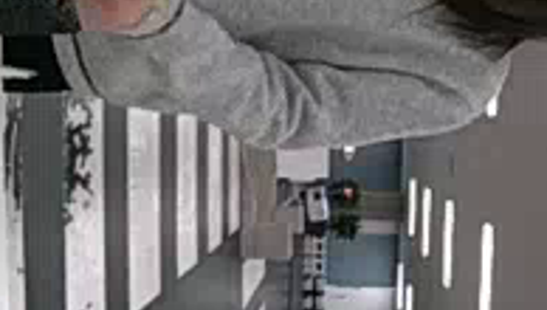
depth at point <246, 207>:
6.8 metres
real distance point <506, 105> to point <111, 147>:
4.2 metres
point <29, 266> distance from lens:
2.2 metres
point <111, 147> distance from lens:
3.0 metres
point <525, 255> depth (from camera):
5.1 metres
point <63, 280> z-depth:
2.5 metres
